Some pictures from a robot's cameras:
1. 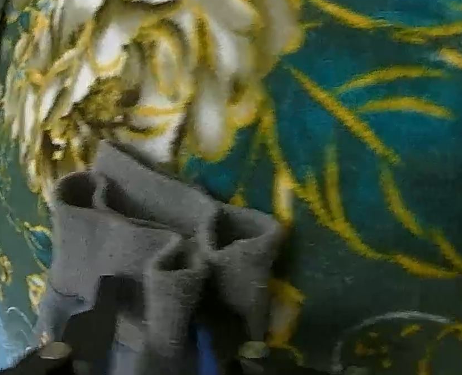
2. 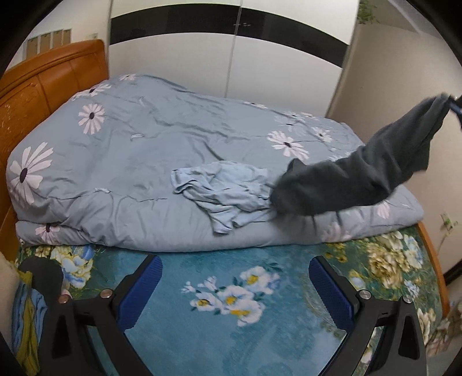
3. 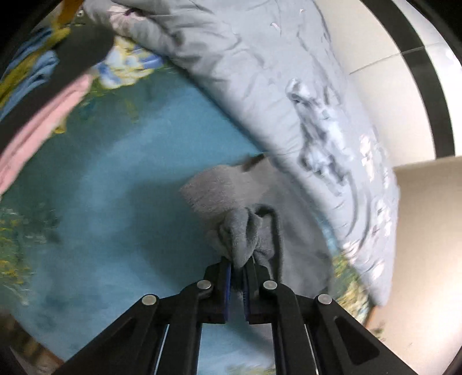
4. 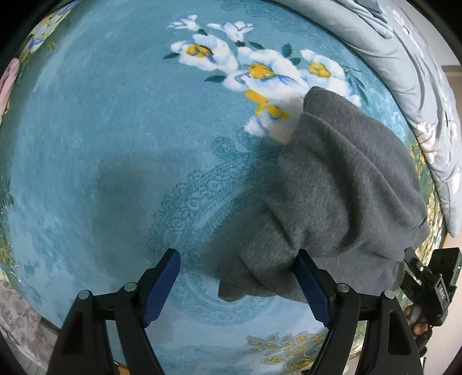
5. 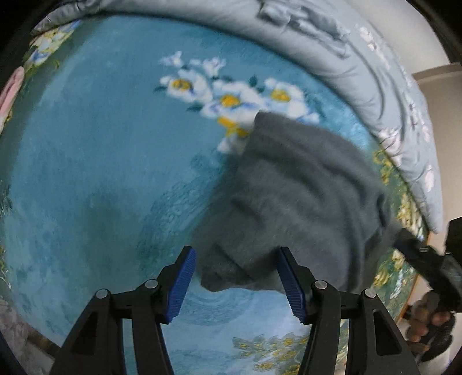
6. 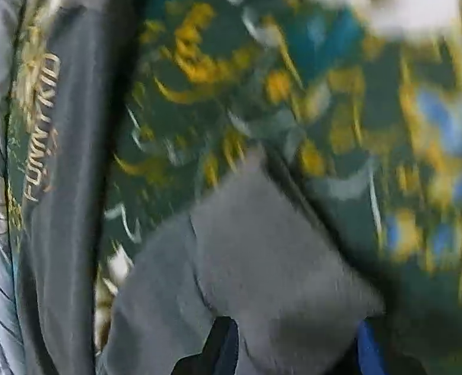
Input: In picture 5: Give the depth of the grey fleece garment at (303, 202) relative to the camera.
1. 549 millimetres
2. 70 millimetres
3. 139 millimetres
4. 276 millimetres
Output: 3
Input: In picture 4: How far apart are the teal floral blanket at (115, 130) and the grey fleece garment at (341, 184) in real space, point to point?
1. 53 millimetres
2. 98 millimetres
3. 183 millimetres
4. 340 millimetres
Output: 3
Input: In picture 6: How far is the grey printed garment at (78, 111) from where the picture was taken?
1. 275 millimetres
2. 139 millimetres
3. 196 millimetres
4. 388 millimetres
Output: 1
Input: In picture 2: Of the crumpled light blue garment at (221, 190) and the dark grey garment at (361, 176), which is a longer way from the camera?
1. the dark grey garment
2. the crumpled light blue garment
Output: 2
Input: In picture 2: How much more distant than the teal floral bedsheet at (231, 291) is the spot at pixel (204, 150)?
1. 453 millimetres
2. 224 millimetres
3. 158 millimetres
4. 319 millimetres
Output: 4
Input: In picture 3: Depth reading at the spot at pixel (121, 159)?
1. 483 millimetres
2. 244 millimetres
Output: 2
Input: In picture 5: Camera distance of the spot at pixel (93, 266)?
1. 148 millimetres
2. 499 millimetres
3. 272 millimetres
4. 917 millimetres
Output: 1
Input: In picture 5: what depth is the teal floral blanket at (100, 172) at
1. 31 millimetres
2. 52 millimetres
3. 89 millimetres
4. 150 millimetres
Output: 4
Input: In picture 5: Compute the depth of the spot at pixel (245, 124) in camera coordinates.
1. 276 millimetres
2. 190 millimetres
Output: 2
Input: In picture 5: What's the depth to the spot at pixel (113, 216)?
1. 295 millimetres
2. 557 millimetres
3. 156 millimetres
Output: 3
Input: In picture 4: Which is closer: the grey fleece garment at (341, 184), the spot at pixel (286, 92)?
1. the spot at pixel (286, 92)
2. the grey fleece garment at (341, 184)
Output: 2
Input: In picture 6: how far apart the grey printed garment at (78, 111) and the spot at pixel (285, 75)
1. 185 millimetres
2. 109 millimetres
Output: 1
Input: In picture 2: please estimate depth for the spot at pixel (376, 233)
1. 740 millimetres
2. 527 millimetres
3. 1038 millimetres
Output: 2
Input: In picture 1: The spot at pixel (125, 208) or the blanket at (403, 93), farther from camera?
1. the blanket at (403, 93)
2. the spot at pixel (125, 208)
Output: 2
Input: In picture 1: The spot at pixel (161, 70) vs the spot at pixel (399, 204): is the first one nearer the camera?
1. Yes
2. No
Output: 2
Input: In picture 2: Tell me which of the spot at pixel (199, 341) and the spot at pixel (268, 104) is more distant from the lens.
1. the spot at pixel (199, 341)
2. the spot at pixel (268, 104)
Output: 2
